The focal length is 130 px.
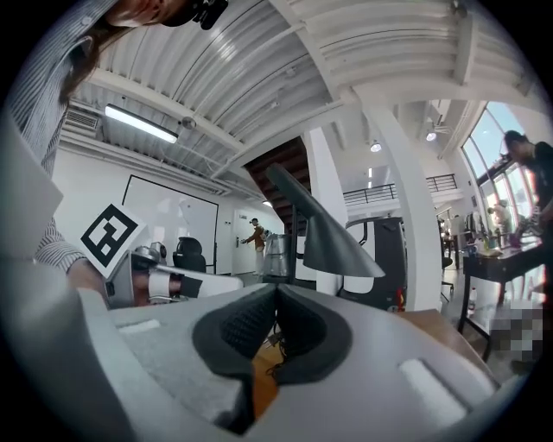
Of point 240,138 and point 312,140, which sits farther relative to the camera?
point 240,138

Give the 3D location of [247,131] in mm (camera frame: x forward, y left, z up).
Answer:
(1881, 485, 1462)

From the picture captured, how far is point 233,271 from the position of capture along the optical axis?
3.638 m

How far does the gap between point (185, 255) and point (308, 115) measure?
2066 millimetres

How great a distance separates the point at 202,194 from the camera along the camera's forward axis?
3145 mm

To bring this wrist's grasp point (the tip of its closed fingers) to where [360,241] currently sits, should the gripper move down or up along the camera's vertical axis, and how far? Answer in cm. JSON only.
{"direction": "down", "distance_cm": 17.4}

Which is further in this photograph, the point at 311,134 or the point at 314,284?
the point at 314,284

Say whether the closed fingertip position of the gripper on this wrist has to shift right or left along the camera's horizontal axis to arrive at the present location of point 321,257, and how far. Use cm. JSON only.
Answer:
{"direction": "right", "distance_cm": 7.9}

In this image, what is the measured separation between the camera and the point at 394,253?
39.71 inches

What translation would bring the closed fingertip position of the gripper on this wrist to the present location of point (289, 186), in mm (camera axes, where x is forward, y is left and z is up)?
(158, -34, 124)

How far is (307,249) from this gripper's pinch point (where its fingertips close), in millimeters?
135

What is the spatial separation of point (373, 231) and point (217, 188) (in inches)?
130.79

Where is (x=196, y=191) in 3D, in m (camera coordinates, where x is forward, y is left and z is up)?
(3.015, 2.074, 0.749)

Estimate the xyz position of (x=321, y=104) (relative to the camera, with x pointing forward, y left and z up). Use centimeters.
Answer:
(133.4, -59.1, 152.2)

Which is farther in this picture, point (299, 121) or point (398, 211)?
point (398, 211)

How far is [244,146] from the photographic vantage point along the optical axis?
2150 millimetres

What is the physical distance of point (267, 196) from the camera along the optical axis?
283.7 cm

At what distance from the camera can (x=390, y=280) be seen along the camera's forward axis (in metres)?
0.963

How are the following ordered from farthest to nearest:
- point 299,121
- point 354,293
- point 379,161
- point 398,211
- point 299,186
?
point 379,161 → point 398,211 → point 299,121 → point 354,293 → point 299,186

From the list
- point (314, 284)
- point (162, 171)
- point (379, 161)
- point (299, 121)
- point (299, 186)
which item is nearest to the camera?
point (299, 186)

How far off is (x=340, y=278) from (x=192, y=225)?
89.73 inches

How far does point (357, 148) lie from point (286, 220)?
5.913m

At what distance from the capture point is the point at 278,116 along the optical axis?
1625 mm

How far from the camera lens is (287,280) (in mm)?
2286

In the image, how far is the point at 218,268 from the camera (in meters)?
3.237

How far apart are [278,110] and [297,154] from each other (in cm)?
82.0

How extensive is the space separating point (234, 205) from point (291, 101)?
3175mm
